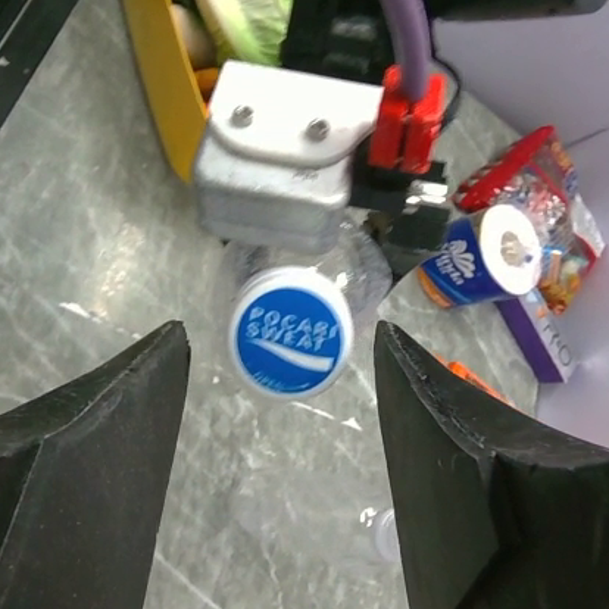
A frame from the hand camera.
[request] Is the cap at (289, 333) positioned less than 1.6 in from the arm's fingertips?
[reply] Yes.
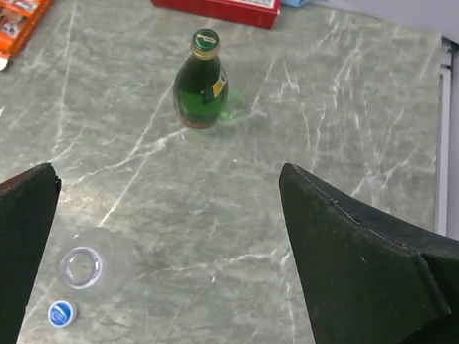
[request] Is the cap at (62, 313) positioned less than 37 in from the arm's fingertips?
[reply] Yes.
